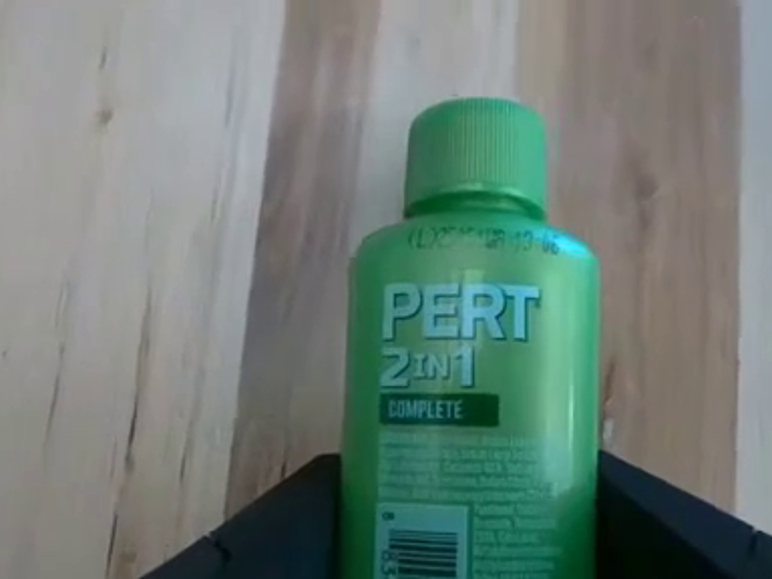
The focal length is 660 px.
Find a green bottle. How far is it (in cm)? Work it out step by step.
Pixel: (469, 421)
Opposite edges: (347, 409), (598, 415)
Apparent span = √((598 − 347)² + (415 − 409)²) = 251 px
True span ≈ 3.5 cm
Distance from the camera = focal length × true span / apparent span = 660 × 3.5 / 251 = 9.2 cm
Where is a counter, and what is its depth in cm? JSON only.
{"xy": [13, 302], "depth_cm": 11.0}
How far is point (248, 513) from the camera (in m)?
0.08
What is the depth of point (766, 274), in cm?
11.7
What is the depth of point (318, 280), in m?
0.11
